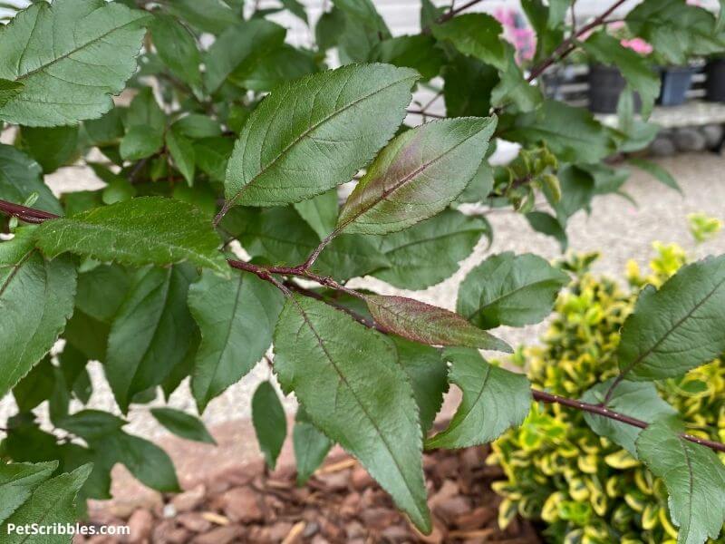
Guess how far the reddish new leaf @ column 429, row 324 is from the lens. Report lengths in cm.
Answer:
Estimated at 31.9 cm.
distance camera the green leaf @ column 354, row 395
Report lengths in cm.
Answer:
30.6 cm from the camera.
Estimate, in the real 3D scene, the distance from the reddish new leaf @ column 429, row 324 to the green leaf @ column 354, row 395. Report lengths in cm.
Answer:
The distance is about 3.3 cm.
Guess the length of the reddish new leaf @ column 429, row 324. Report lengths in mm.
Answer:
47 mm, roughly.
